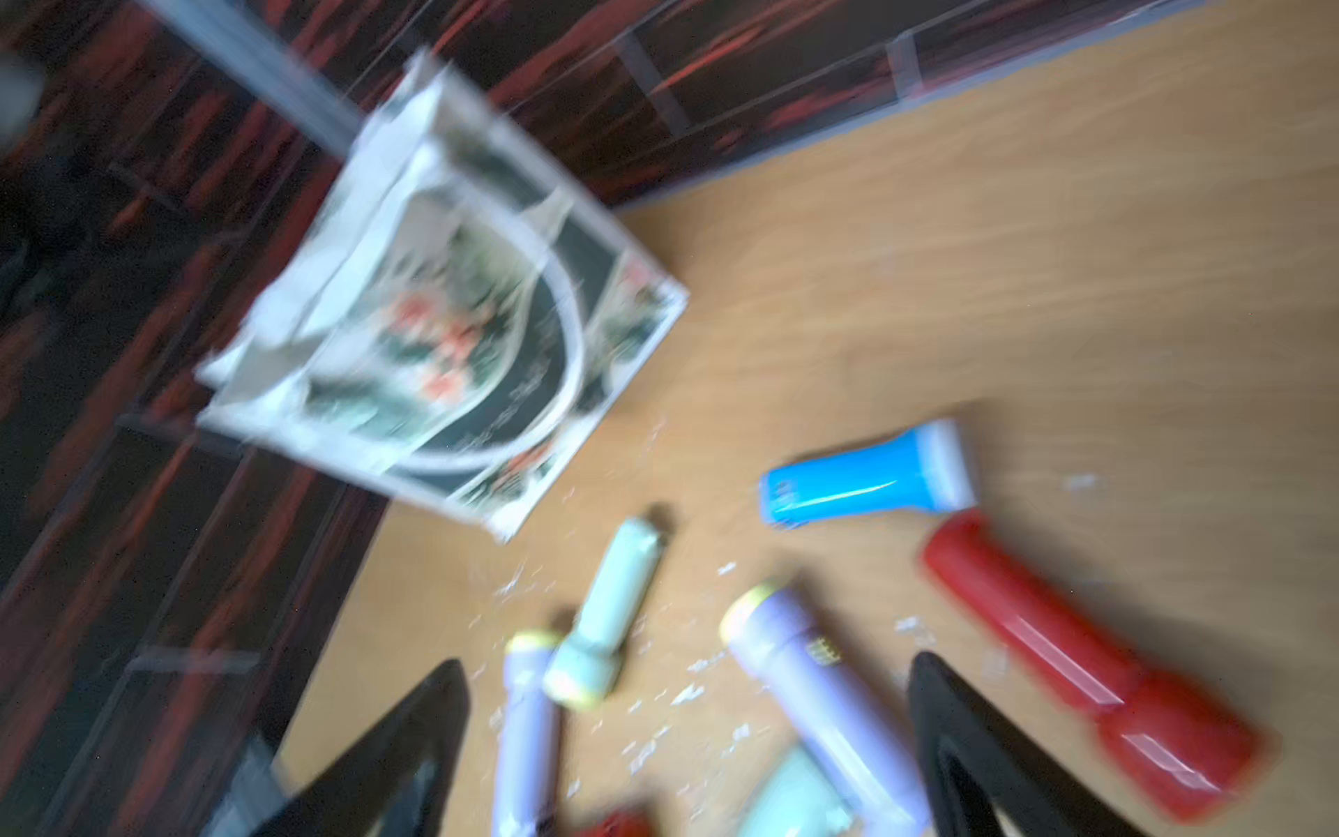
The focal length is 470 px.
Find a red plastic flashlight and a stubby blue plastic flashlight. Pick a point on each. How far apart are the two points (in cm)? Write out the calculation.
Red plastic flashlight: at (1072, 653), depth ≈ 19.3 cm
Stubby blue plastic flashlight: at (855, 485), depth ≈ 27.1 cm
Difference across the image ≈ 8.0 cm
Depth difference = 27.1 - 19.3 = 7.8 cm
Total distance = sqrt(difference across the image^2 + depth difference^2) = sqrt(8.0^2 + 7.8^2) = 11.2 cm
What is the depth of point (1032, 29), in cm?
37.2
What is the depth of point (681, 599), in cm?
34.0
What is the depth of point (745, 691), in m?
0.290
